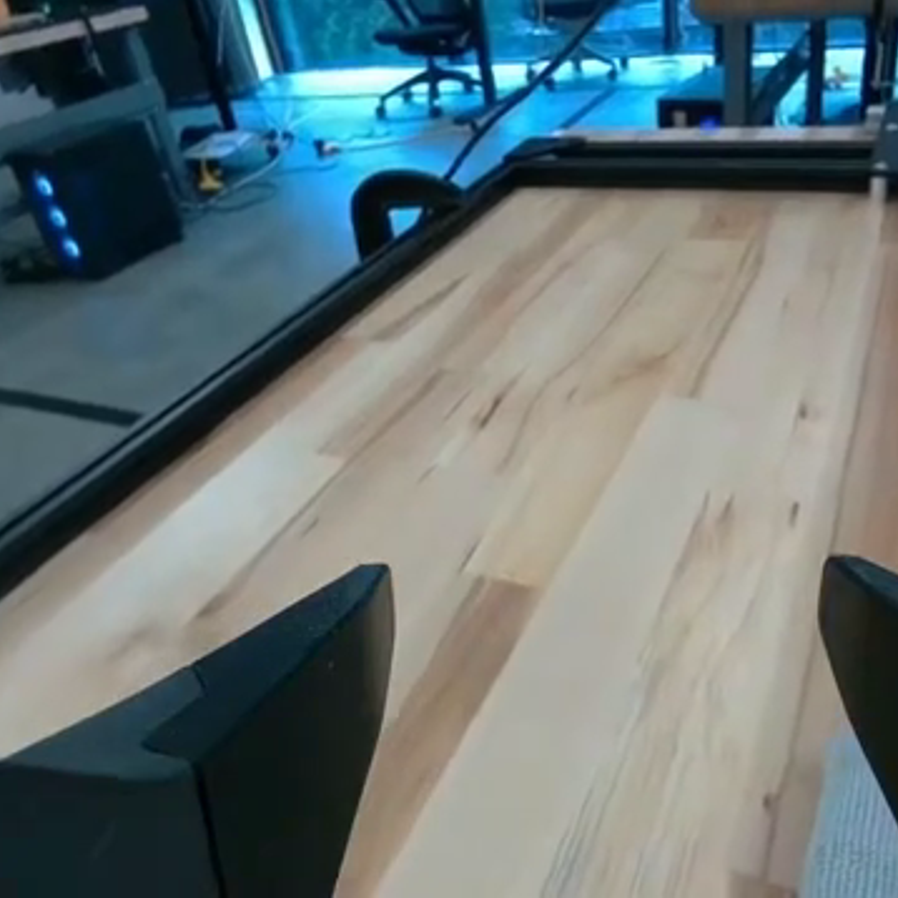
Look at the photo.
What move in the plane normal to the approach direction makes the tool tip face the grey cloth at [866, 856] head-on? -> 7 centimetres to the right, then 10 centimetres down.
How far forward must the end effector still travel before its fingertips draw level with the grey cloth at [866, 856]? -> 6 centimetres.
